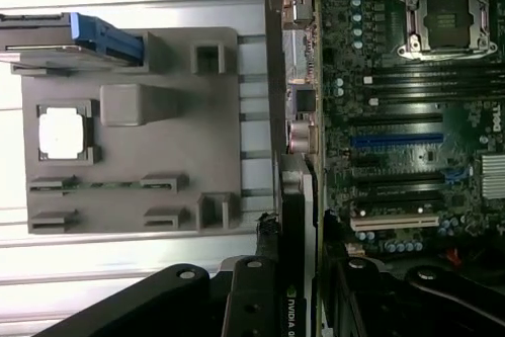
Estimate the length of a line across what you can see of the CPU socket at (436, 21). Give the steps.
Real size ≈ 8.2 cm
Endpoints: (406, 22), (487, 20)
Size in pixels = √((487 - 406)² + (22 - 20)²) = 81 px
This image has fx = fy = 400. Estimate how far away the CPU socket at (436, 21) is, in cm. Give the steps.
Distance from the camera = focal length · real size / size in pixels = 400 · 8.2 / 81 = 40.5 cm
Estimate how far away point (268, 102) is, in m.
0.41
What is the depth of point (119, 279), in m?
0.42
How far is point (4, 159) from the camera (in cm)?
41.1
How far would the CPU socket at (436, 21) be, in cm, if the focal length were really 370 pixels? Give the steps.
Distance from the camera = focal length · real size / size in pixels = 370 · 8.2 / 81 = 37.5 cm
